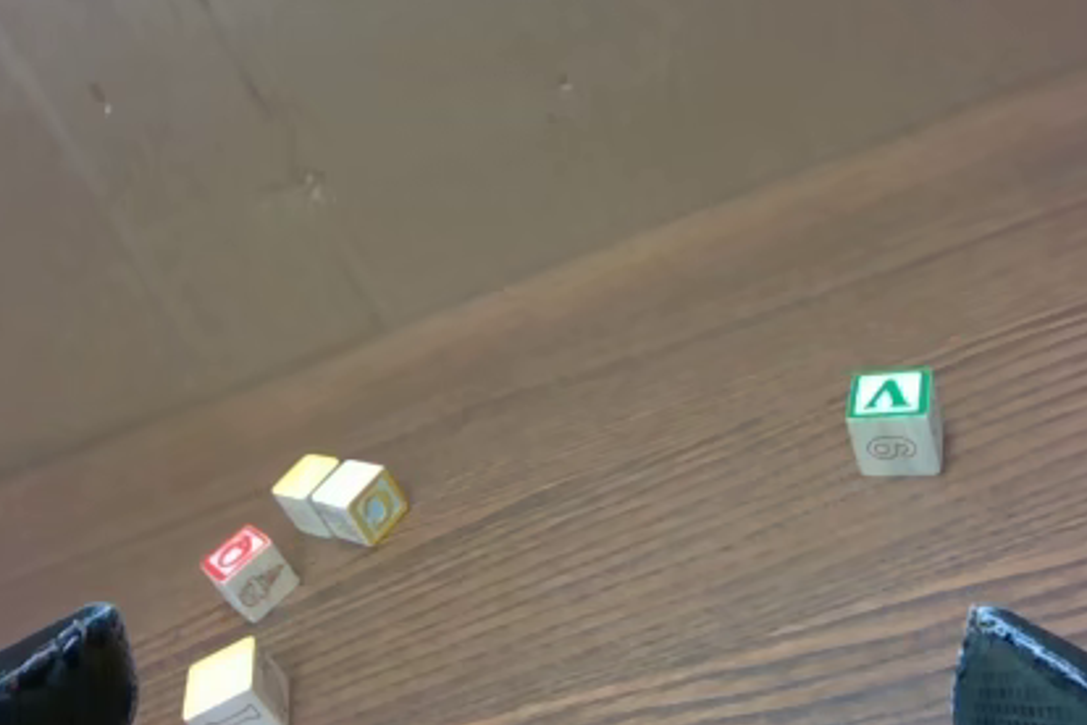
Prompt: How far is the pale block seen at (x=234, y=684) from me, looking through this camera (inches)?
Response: 13.4

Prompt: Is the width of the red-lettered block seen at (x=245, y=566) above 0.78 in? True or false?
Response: true

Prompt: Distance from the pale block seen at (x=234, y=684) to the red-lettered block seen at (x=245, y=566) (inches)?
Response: 3.1

